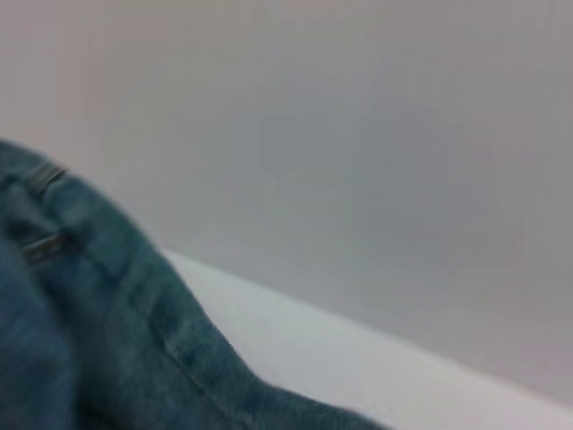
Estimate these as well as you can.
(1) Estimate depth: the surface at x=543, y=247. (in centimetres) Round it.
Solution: It's about 29 cm away.
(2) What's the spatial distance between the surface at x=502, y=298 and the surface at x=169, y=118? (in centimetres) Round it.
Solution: 25 cm
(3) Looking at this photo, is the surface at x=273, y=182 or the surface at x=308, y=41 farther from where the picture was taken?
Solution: The surface at x=273, y=182 is the more distant one.
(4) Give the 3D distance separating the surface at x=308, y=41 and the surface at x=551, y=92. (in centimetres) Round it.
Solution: approx 13 cm
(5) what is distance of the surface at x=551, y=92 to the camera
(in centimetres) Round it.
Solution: Depth: 26 cm.
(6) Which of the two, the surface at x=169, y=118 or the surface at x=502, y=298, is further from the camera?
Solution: It's the surface at x=169, y=118.
